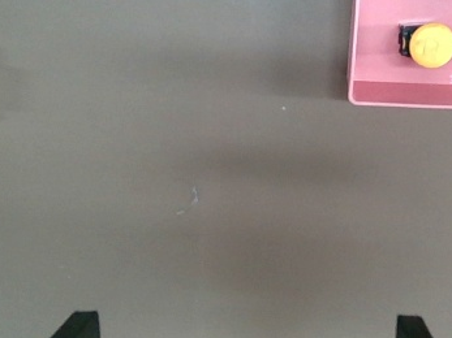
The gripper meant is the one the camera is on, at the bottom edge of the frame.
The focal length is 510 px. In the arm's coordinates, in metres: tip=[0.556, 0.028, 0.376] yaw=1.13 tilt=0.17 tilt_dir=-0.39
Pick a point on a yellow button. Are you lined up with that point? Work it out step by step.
Yellow button: pixel (431, 44)
Spot straight below the gripper: (268, 100)
Gap right in the image ≈ 0.143 m
Gap up in the image ≈ 0.063 m
Image right, in the arm's axes = (cos(yaw), sin(yaw)) = (cos(1.13), sin(1.13)) = (0.427, 0.904)
Image up, in the arm's axes = (-sin(yaw), cos(yaw)) = (-0.904, 0.427)
Move = gap right × image right + gap up × image up = 0.143 × (0.427, 0.904) + 0.063 × (-0.904, 0.427) = (0.004, 0.156) m
Goal = tip + move = (0.556, 0.028) + (0.004, 0.156) = (0.560, 0.184) m
Distance to move = √(0.004² + 0.156²) = 0.156 m
Lined up (within 0.02 m)? 0.156 ≥ 0.02, so no
